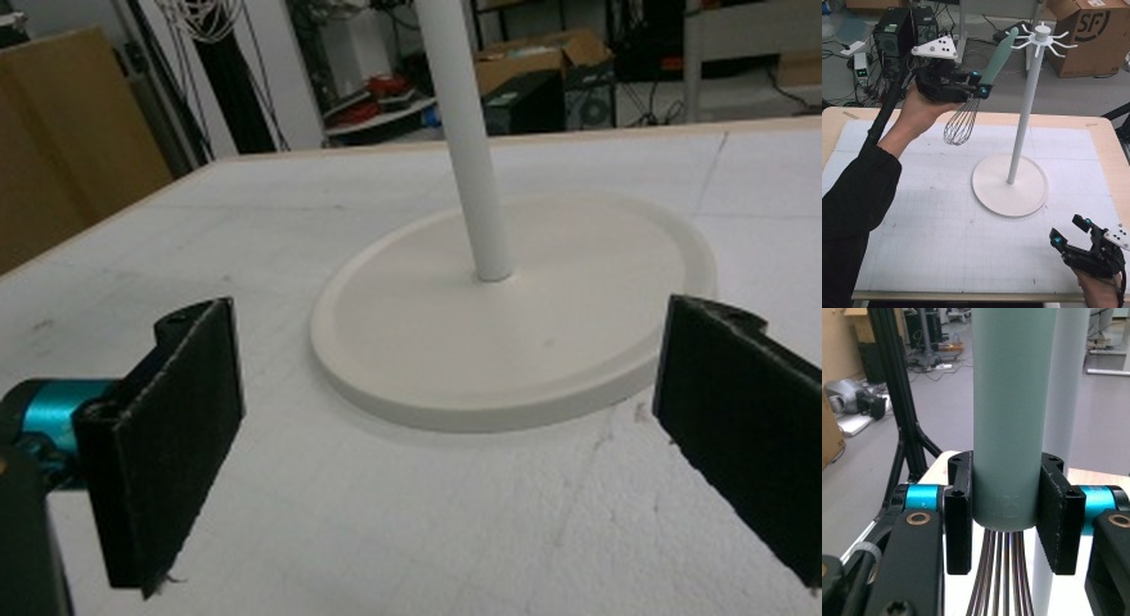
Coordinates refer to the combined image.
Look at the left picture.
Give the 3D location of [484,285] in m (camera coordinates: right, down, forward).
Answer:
(0.038, -0.011, 0.294)

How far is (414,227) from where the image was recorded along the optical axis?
377 mm

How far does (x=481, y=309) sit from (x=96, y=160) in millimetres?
2003

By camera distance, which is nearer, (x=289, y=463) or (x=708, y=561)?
(x=708, y=561)

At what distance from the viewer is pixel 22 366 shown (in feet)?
1.24

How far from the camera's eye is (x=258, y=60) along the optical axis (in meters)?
1.47

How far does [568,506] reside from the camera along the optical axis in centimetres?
18.8

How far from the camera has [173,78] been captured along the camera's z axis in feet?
4.41

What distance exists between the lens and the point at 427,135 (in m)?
2.78

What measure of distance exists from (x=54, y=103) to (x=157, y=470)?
2.11m

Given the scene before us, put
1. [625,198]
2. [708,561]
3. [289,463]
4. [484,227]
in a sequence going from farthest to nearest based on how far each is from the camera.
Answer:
1. [625,198]
2. [484,227]
3. [289,463]
4. [708,561]

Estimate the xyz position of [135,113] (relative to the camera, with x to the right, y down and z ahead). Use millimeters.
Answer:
(-987, -692, 1944)

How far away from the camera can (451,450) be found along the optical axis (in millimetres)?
220

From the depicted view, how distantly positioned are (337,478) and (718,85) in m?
2.80

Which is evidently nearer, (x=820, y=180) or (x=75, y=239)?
(x=820, y=180)

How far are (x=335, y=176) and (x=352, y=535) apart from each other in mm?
425

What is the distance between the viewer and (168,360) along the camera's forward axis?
0.251 feet
